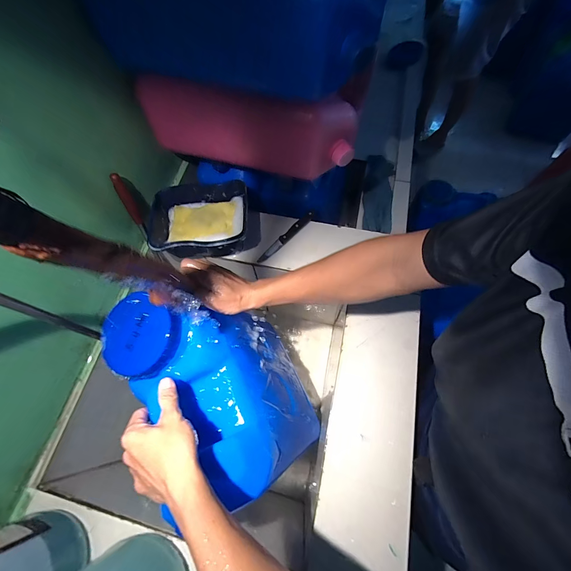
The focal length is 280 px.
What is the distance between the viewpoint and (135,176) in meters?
0.597

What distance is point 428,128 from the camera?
6.044 feet

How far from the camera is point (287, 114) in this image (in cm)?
50.6

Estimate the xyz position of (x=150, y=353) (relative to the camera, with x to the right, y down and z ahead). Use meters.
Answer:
(-0.187, 0.094, 0.395)

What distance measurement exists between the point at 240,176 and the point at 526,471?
2.256ft

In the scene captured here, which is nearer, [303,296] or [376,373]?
[303,296]

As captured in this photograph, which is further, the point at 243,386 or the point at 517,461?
the point at 243,386

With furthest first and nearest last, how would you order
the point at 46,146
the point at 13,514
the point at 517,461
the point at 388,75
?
the point at 388,75 > the point at 13,514 > the point at 46,146 > the point at 517,461

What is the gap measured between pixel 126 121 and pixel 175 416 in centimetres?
55.3

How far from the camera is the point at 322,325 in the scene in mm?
937

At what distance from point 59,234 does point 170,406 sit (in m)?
0.233

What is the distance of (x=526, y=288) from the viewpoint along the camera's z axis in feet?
0.799

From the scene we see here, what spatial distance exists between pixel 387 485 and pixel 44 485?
59.3 centimetres

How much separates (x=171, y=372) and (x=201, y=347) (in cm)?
5.2

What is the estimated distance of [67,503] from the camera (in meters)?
0.469

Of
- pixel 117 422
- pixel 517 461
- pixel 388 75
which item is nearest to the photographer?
pixel 517 461

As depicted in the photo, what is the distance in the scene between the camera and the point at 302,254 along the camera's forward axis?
624mm

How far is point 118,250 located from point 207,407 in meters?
0.266

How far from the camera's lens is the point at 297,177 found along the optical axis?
628mm

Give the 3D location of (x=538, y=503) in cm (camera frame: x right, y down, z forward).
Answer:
(18.2, 15.7, 20.4)

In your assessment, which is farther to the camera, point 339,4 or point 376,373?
point 376,373

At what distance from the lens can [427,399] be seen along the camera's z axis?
528 mm

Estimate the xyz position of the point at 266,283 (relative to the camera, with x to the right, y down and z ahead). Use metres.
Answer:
(-0.030, -0.004, 0.449)
